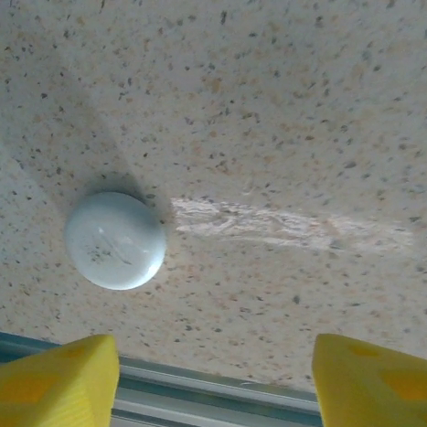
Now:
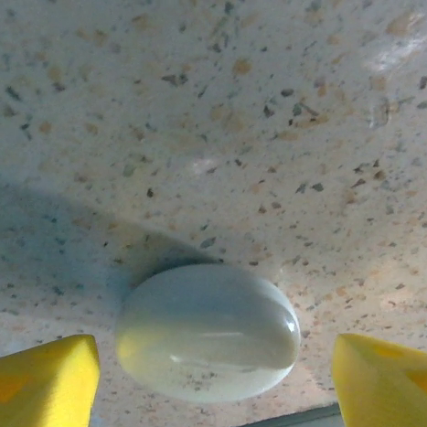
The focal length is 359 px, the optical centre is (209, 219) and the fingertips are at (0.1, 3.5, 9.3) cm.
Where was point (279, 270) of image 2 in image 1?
[170, 233]
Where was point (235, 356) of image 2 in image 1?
[127, 249]
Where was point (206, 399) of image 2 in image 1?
[90, 273]
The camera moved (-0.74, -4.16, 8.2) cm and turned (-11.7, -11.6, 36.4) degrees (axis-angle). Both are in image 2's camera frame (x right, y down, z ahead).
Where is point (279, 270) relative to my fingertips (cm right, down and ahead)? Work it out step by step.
In image 1: (170, 233)
Lens distortion: small
Corrected for the turn = (170, 233) rotated by (11.7, 11.6, -36.4) degrees = (232, 162)
Parallax in y = 162 - 270 = -108 px
Pixels from centre = 162 - 219 = -57 px
Depth = (focal length * move down - pixels from centre * move ahead) / parallax = (359 * (-4.16) - (-57) * 8.2) / (-108) = (-1493.44 - (-467.4)) / (-108) = -1026.04 / (-108) = 9.5 cm
Right of the camera = (x - centre x) * depth / focal length = (279 - 209) * 9.5 / 359 = 1.9 cm
Down from the camera = (y - centre y) * depth / focal length = (270 - 219) * 9.5 / 359 = 1.3 cm
From the fingertips = (right, down, depth) - fingertips = (1.9, 1.3, 9.5) - (0.1, 3.5, 9.3) = (1.8, -2.2, 0.2) cm
Between the fingers? no
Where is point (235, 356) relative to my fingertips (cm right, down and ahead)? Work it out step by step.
In image 1: (127, 249)
Lens distortion: small
Corrected for the turn = (127, 249) rotated by (11.7, 11.6, -36.4) degrees = (207, 200)
Parallax in y = 200 - 356 = -156 px
Pixels from centre = 200 - 219 = -19 px
Depth = (focal length * move down - pixels from centre * move ahead) / parallax = (359 * (-4.16) - (-19) * 8.2) / (-156) = (-1493.44 - (-155.8)) / (-156) = -1337.64 / (-156) = 8.6 cm
Right of the camera = (x - centre x) * depth / focal length = (235 - 209) * 8.6 / 359 = 0.6 cm
Down from the camera = (y - centre y) * depth / focal length = (356 - 219) * 8.6 / 359 = 3.3 cm
From the fingertips = (right, down, depth) - fingertips = (0.6, 3.3, 8.6) - (0.1, 3.5, 9.3) = (0.5, -0.2, -0.7) cm
Between the fingers? yes
